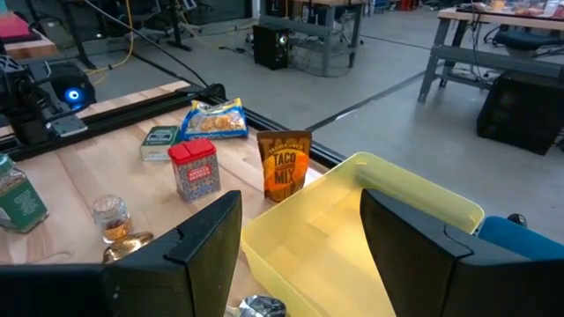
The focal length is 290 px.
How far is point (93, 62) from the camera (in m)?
3.672
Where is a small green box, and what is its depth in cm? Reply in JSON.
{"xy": [159, 142], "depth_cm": 54.4}
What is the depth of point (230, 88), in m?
3.124
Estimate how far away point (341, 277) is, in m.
0.349
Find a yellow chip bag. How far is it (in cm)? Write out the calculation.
Pixel: (212, 121)
Edges: (182, 121), (246, 117)
Apparent size = √((246 − 182)² + (121 − 117)²) = 64 px
Real size ≈ 13.9 cm
Distance = focal length × real size ÷ apparent size = 290 × 13.9 ÷ 64 = 63.0 cm
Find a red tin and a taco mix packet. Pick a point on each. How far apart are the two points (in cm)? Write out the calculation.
Red tin: at (195, 170), depth ≈ 43.0 cm
Taco mix packet: at (284, 165), depth ≈ 42.5 cm
Gap across the image ≈ 13.3 cm
Depth gap = 43.0 − 42.5 = 0.5 cm
Total distance = √(gap across the image² + depth gap²) = √(13.3² + 0.5²) = 13.3 cm
